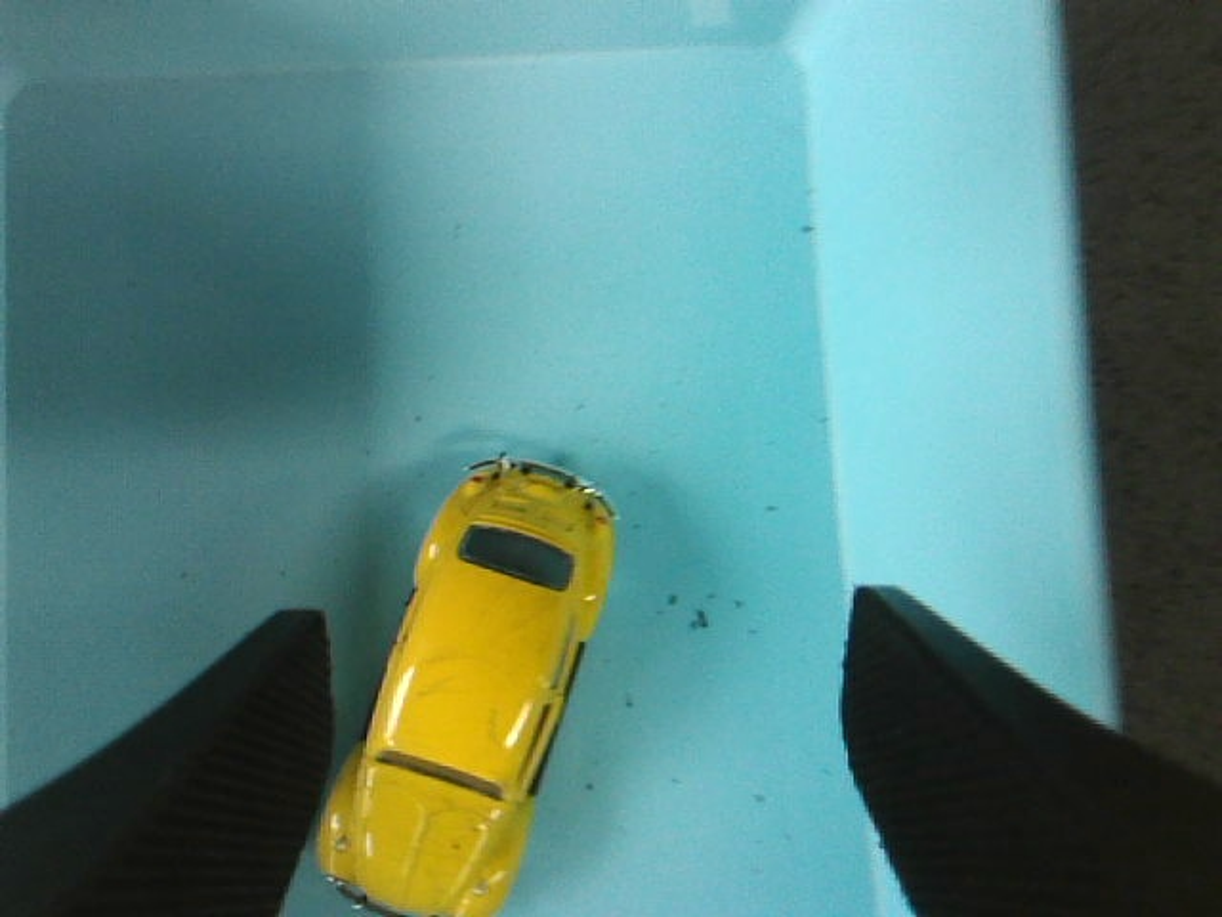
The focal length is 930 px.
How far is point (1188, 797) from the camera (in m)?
0.068
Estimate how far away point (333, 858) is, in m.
0.217
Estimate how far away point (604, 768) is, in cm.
24.1
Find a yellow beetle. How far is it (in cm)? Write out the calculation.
Location: (430, 807)
Opposite edges: (388, 663), (558, 720)
Size in the image = √((558 − 388)² + (720 − 663)²) = 179 px
Real size ≈ 4.0 cm
Depth = focal length × real size ÷ size in the image = 930 × 4.0 ÷ 179 = 20.8 cm
